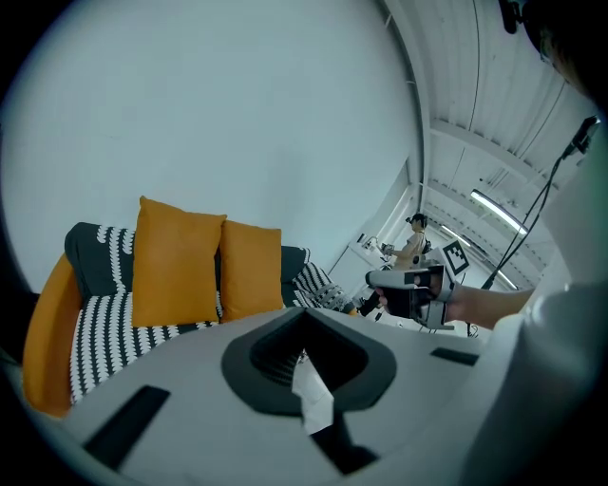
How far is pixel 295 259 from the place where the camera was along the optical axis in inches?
45.29

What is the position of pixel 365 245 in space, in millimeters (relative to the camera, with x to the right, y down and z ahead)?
(1007, 72, 2172)

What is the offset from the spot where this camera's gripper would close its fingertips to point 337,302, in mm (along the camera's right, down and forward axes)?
(260, 410, 900)

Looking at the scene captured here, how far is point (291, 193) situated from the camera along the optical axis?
2.817 feet

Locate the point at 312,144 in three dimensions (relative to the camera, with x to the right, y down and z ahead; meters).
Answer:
(0.059, -0.564, 0.746)

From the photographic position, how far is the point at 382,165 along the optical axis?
1324 mm

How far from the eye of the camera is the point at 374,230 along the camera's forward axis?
270.0 centimetres

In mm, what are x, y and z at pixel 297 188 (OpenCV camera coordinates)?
(-26, -330, 867)

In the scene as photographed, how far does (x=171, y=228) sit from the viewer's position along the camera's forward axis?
42.1cm

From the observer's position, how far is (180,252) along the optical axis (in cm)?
44.0

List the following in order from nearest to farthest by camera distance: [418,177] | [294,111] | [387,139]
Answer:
1. [294,111]
2. [387,139]
3. [418,177]

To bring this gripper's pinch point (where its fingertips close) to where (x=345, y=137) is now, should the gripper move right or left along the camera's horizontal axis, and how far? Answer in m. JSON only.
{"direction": "right", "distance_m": 0.293}

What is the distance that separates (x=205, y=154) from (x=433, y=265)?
79.2cm

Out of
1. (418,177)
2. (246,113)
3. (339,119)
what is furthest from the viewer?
(418,177)

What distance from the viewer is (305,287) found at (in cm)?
121.5

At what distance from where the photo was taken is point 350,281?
1809 mm

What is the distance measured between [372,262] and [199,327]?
1.756 meters

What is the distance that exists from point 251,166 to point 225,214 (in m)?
0.269

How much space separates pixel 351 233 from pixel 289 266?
985 mm

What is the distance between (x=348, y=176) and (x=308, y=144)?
49.7 cm

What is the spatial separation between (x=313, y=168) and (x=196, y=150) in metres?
0.655

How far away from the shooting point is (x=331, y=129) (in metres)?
0.750

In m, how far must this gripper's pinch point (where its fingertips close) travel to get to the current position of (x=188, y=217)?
0.606

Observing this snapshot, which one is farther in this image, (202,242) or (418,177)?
(418,177)

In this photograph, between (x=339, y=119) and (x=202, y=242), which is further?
(x=339, y=119)

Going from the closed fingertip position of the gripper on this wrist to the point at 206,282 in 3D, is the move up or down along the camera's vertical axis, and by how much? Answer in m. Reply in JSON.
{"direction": "down", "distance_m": 0.117}

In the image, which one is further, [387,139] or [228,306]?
[387,139]
